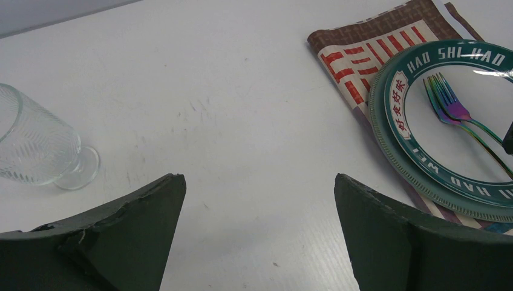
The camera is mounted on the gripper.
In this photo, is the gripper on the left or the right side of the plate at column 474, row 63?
left
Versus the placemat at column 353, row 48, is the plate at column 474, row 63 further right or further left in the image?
right
